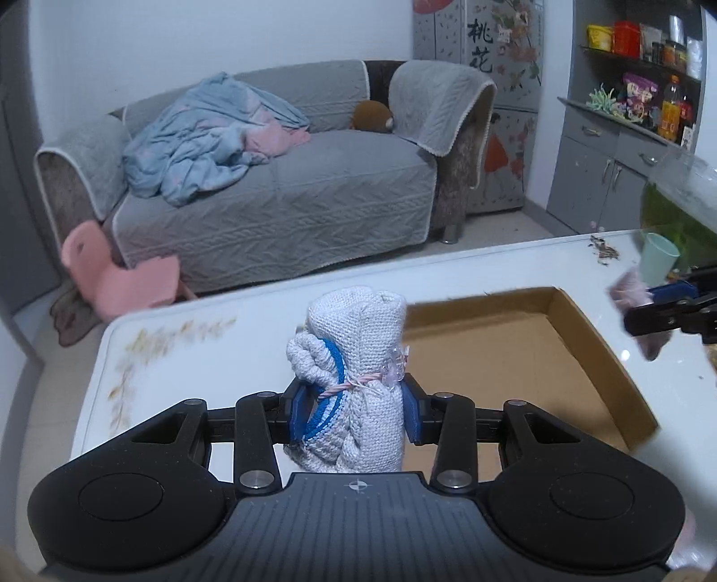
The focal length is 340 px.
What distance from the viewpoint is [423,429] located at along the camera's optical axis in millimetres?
100

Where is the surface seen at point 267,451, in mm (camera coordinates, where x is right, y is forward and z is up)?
(-21, 71, -35)

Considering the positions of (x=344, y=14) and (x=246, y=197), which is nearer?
(x=246, y=197)

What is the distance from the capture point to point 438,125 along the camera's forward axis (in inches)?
40.02

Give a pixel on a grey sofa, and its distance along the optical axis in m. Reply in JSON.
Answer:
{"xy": [278, 197], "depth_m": 1.028}

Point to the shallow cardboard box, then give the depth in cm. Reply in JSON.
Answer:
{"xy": [601, 358], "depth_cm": 30.4}

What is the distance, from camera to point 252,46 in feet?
3.86

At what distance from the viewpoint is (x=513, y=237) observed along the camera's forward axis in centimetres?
149.8

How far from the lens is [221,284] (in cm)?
114.4

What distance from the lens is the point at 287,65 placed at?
128.6cm

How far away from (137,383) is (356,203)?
0.93 m

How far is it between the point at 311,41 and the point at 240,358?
1.58 m

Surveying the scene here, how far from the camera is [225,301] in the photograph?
457 millimetres

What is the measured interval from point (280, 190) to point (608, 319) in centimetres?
96.9

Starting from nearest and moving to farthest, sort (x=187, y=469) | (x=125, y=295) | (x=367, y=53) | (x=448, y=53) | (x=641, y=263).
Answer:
(x=187, y=469) < (x=641, y=263) < (x=125, y=295) < (x=448, y=53) < (x=367, y=53)

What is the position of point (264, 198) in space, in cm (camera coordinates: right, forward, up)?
(-29.6, 101.7, 33.8)

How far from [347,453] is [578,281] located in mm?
524

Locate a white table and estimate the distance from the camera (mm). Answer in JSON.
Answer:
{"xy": [179, 349], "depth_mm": 389}

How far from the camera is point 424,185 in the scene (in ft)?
3.78

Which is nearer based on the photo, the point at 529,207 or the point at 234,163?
the point at 234,163

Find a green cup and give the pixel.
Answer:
[657,260]
